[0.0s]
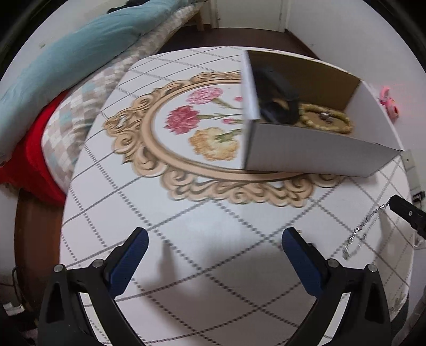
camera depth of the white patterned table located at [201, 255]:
5.2 in
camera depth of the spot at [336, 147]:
4.1 in
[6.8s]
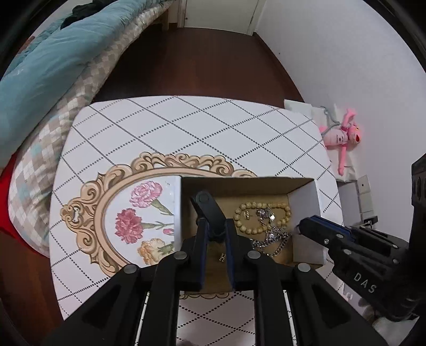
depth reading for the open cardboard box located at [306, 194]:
8.1 in
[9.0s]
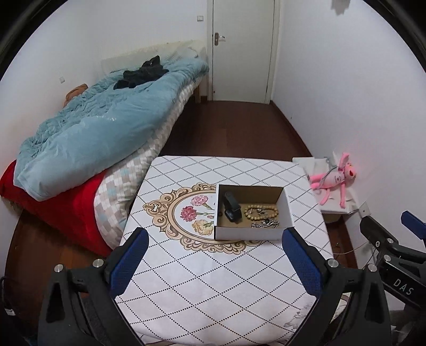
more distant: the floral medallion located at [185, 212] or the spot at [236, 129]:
the spot at [236, 129]
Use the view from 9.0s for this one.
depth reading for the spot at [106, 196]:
16.5 in
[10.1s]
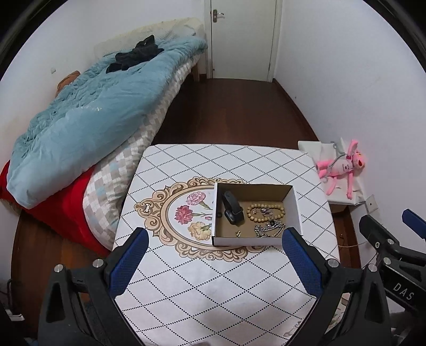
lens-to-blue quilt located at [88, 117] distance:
14.4 in
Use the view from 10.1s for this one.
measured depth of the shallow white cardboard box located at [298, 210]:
12.0 in
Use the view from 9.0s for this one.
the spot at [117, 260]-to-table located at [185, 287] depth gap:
8.9 in
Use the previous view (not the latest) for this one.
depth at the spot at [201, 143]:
55.5 in
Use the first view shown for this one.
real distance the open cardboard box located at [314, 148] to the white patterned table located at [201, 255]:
5.1 in
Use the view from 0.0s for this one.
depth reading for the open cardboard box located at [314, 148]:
4.4 in
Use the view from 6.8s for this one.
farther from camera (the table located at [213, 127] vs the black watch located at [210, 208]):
the table
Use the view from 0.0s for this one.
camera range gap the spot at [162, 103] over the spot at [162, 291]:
3.4 in
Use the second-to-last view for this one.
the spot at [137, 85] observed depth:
45.5 in
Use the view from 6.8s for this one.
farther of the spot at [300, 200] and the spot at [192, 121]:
the spot at [192, 121]
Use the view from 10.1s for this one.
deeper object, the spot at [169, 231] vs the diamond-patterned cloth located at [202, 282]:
the spot at [169, 231]
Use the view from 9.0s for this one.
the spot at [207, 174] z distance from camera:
20.8 in
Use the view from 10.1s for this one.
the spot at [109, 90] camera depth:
18.3 in
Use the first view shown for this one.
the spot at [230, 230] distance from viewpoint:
5.5 in
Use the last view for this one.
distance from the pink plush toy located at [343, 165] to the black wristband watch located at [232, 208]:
30.0 in
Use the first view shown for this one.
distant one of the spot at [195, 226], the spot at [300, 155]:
the spot at [195, 226]
